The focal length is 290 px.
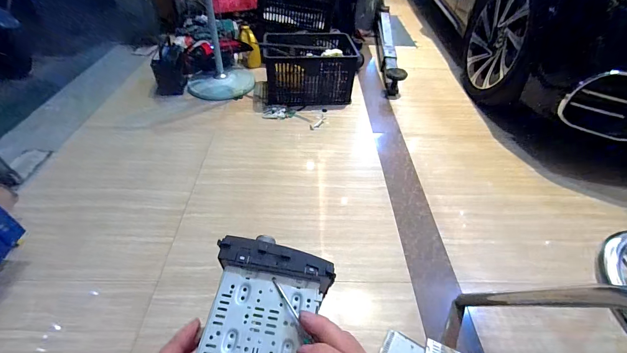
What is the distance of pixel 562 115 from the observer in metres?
1.268

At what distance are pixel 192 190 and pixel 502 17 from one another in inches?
71.96

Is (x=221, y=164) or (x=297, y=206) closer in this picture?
(x=297, y=206)

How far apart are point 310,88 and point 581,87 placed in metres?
1.240

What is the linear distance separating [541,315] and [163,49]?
86.45 inches

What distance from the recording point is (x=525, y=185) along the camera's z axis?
122.8 centimetres

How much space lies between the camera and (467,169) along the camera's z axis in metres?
1.386

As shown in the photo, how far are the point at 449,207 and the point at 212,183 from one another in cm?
101.5

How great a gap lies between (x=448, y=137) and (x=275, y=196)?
3.320 feet

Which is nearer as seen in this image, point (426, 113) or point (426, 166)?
point (426, 166)

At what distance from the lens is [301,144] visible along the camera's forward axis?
1.459 meters

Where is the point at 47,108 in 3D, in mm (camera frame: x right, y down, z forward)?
(-1668, -424, 1825)

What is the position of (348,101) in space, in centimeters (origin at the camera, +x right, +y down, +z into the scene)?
(21.0, -45.2, 176.7)

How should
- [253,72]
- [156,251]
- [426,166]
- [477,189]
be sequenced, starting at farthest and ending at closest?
[253,72]
[426,166]
[477,189]
[156,251]

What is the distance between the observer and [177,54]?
182.6 cm

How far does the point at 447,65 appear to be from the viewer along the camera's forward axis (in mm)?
2153

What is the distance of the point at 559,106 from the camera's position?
126.4 cm

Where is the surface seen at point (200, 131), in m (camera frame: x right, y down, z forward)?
(-0.603, -0.243, 1.556)

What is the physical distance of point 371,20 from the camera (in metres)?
2.565

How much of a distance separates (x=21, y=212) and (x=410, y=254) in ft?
4.585

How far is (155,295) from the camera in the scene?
2.917 ft

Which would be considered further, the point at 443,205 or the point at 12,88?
the point at 12,88

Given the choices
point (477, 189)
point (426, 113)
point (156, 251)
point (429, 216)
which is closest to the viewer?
point (156, 251)
